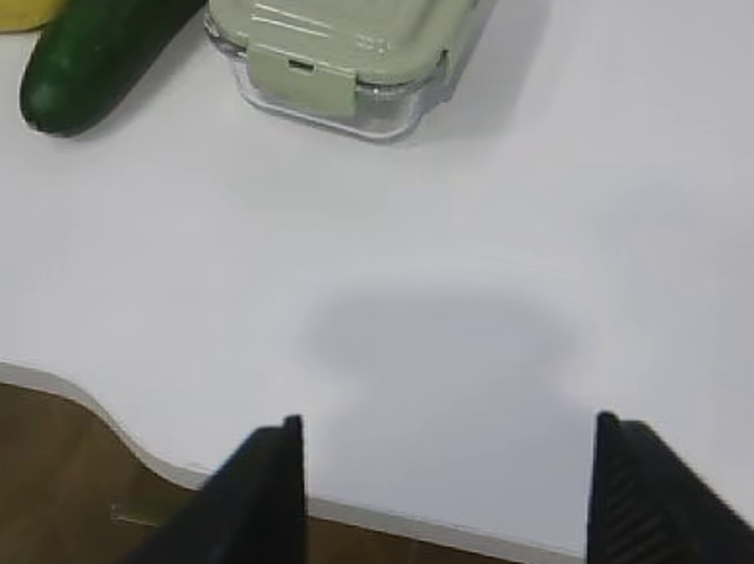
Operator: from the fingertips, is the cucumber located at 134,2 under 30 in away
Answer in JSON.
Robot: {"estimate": true}
